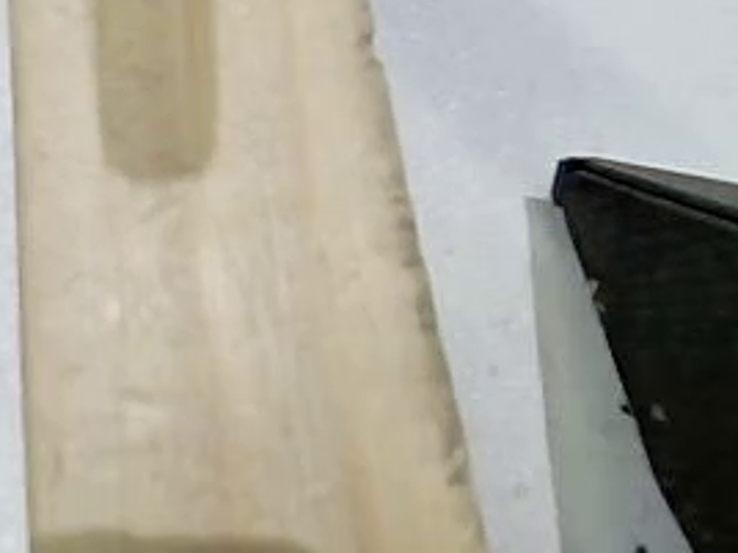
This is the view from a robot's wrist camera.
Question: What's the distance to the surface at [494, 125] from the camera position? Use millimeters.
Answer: Around 106 millimeters.

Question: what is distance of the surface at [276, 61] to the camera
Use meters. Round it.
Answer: Approximately 0.08 meters.

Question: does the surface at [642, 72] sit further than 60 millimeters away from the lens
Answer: yes

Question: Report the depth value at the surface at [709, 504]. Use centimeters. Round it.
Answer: Around 8 centimeters.

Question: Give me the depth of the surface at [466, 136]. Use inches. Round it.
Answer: It's 4 inches away.

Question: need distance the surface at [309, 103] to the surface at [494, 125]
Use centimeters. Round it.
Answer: Close to 3 centimeters.

